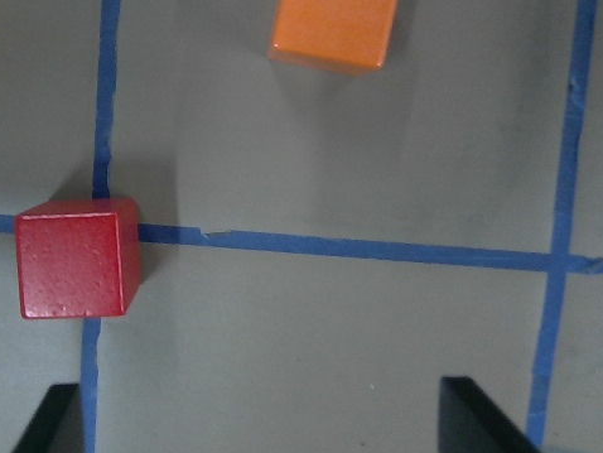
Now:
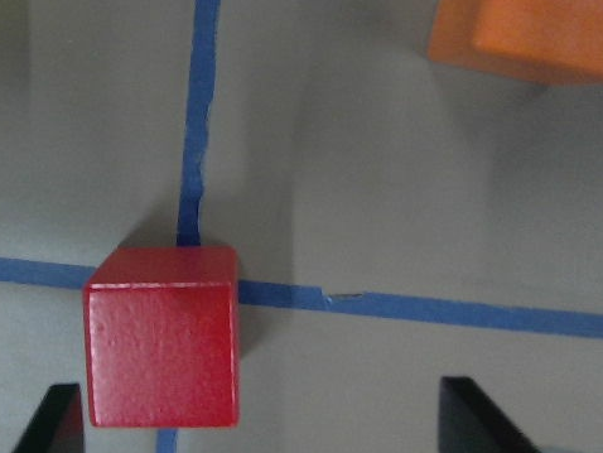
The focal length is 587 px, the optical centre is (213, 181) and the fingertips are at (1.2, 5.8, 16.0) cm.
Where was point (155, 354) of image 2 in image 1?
[66, 264]
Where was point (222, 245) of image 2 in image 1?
[125, 197]
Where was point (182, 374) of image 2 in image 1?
[85, 277]
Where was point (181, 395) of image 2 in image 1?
[85, 293]
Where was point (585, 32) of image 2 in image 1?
[344, 36]
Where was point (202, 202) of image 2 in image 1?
[110, 165]
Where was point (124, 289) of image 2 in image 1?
[43, 219]
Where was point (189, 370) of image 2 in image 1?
[90, 274]
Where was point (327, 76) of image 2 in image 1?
[197, 72]
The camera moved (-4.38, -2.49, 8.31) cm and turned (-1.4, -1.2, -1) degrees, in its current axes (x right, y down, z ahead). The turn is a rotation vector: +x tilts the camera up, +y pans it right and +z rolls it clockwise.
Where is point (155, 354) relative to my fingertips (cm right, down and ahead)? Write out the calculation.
In image 1: (66, 264)
Lens distortion: small
Without the rotation = (66, 264) rotated by (1.4, 1.2, 1) degrees = (78, 247)
Shift in y = 247 − 354 = -107 px
Pixels from centre = 247 − 181 = 66 px
Depth = (focal length × move down − pixels from centre × move ahead) / shift = (587 × (-2.49) − 66 × 8.31) / (-107) = (-1461.63 − 548.46) / (-107) = -2010.09 / (-107) = 18.8 cm
Right of the camera = (x − centre x) × depth / focal length = (155 − 213) × 18.8 / 587 = -1.9 cm
Down from the camera = (y − centre y) × depth / focal length = (354 − 181) × 18.8 / 587 = 5.5 cm
From the fingertips = (right, down, depth) − fingertips = (-1.9, 5.5, 18.8) − (1.2, 5.8, 16.0) = (-3.1, -0.3, 2.8) cm
If I closed now, would that point be between the fingertips? no
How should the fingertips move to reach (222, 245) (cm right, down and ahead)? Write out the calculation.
In image 1: (125, 197)
Lens distortion: small
Without the rotation = (125, 197) rotated by (1.4, 1.2, 1) degrees = (137, 181)
Shift in x = 137 − 222 = -85 px
Pixels from centre = 137 − 213 = -76 px
Depth = (focal length × move right − pixels from centre × move ahead) / shift = (587 × (-4.38) − (-76) × 8.31) / (-85) = (-2571.06 − (-631.56)) / (-85) = -1939.5 / (-85) = 22.8 cm
Right of the camera = (x − centre x) × depth / focal length = (222 − 213) × 22.8 / 587 = 0.3 cm
Down from the camera = (y − centre y) × depth / focal length = (245 − 181) × 22.8 / 587 = 2.5 cm
From the fingertips = (right, down, depth) − fingertips = (0.3, 2.5, 22.8) − (1.2, 5.8, 16.0) = (-0.9, -3.3, 6.8) cm
If I closed now, would that point be between the fingertips? no
